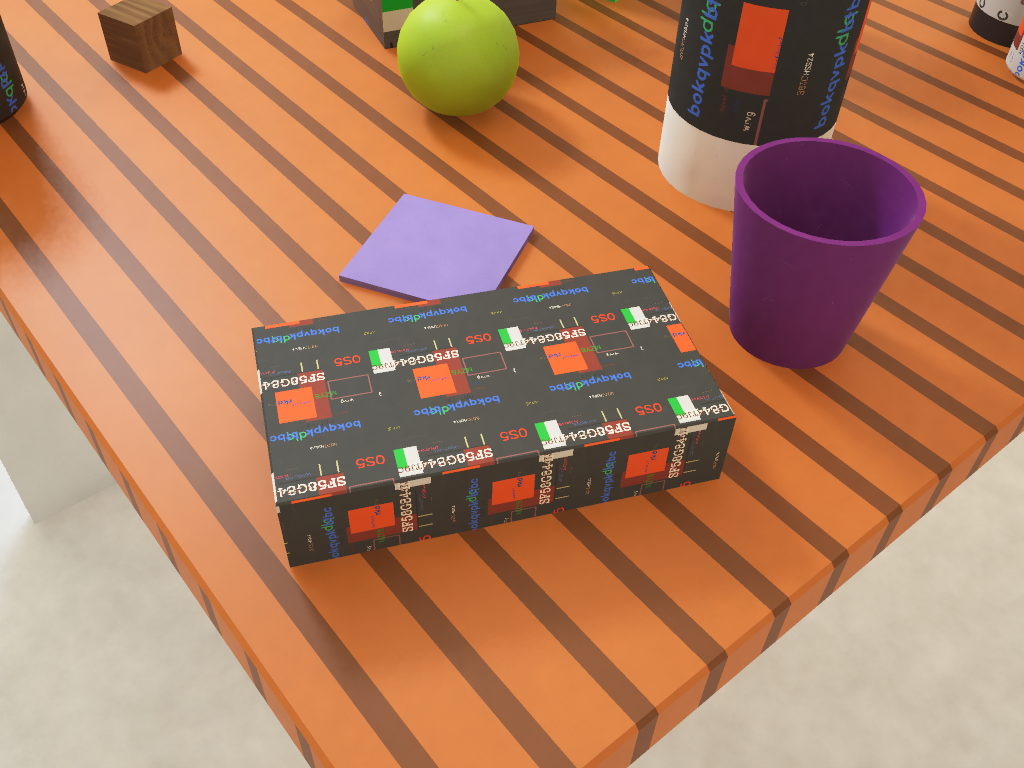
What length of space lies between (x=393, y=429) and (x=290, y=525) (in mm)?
49

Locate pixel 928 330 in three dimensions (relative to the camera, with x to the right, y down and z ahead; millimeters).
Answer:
(191, -25, 456)

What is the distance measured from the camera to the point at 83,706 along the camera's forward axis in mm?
1283

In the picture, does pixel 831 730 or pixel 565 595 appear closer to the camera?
pixel 565 595

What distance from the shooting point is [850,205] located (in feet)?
1.424

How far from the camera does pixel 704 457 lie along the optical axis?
0.378m

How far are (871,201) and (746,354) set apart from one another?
0.274 ft

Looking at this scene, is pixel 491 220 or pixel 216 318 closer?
pixel 216 318

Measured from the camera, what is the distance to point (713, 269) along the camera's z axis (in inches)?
19.03

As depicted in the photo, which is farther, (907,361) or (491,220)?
(491,220)

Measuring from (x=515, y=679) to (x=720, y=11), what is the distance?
0.310 metres

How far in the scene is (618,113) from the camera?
582 mm

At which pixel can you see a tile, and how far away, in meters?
[436, 252], 0.481 meters

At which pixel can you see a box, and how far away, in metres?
(482, 411), 0.363 metres

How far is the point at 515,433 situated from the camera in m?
0.356

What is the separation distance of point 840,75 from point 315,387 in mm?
293

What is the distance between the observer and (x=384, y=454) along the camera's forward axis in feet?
1.139

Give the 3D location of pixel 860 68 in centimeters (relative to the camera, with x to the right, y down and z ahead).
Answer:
(22.0, -19.9, 62.8)

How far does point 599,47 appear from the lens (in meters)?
0.638
